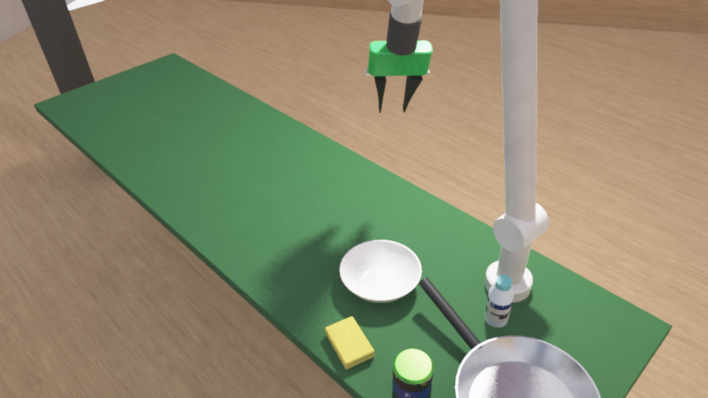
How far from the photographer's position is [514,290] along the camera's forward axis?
43.51 inches

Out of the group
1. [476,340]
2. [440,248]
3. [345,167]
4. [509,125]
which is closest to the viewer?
[509,125]

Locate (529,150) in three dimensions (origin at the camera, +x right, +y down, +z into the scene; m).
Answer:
(0.301, -0.084, 0.939)

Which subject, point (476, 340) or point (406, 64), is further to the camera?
point (406, 64)

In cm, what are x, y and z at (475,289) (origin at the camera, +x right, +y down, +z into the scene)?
(25.7, 19.2, 115.7)

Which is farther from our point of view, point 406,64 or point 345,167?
point 345,167

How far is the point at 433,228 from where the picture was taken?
1306 millimetres

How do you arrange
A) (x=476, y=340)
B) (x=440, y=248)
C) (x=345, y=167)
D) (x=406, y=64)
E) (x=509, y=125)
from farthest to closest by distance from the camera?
(x=345, y=167), (x=440, y=248), (x=406, y=64), (x=476, y=340), (x=509, y=125)

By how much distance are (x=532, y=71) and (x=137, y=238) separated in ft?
6.392

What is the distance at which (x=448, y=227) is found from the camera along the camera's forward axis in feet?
4.292

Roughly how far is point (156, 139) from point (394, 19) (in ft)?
3.098

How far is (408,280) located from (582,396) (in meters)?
0.391

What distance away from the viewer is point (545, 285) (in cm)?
115.9

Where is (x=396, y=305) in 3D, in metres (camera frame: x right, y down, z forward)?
(0.088, 0.220, 1.130)

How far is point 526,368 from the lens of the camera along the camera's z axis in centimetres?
100.3

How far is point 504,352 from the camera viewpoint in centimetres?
101.2

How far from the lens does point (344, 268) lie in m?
1.162

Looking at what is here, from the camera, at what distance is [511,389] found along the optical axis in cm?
97.1

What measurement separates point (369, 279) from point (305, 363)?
790 mm

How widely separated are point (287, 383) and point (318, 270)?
743mm

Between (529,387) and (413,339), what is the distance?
0.225 metres

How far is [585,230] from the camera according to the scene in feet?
7.551

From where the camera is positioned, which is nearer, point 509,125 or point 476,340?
point 509,125
